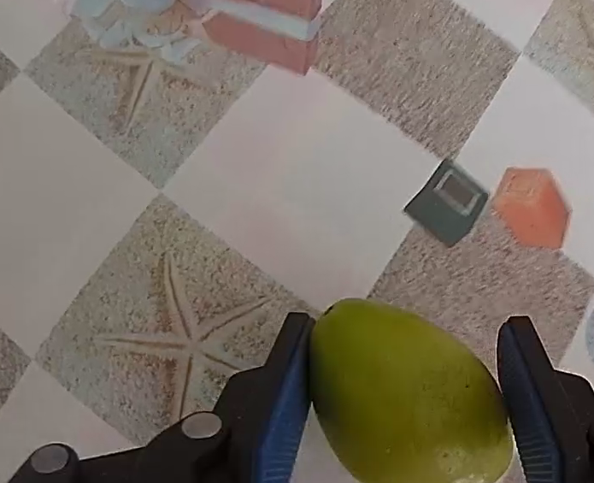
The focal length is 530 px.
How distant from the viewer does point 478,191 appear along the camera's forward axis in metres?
0.156

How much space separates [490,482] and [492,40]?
149 millimetres

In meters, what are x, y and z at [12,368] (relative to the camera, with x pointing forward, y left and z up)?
(0.125, 0.078, -0.035)

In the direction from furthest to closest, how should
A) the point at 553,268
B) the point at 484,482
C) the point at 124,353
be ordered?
the point at 553,268
the point at 124,353
the point at 484,482

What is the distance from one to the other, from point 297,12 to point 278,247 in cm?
7.9

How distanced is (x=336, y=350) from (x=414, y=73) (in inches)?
4.03

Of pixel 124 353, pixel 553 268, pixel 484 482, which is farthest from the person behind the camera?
pixel 553 268

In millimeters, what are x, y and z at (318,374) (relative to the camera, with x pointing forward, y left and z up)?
(104, -4, -27)

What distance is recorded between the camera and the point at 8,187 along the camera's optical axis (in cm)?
13.6

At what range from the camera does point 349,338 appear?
102 mm

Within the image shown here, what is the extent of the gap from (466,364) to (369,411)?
21 millimetres

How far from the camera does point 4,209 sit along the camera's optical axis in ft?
0.442

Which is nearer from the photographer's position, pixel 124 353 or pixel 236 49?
pixel 124 353

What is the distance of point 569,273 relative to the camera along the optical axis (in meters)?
0.153

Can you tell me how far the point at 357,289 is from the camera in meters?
0.145

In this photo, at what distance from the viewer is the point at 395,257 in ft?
0.486

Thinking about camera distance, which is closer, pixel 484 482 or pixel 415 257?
pixel 484 482

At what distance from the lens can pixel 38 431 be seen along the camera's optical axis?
122 millimetres

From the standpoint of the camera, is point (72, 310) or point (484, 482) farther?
point (72, 310)

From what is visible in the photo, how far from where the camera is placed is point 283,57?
0.158m

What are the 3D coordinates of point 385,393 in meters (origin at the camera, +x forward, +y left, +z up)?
(0.093, -0.015, -0.028)

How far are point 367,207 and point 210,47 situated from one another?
70 mm

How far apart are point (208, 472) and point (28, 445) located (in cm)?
7.8
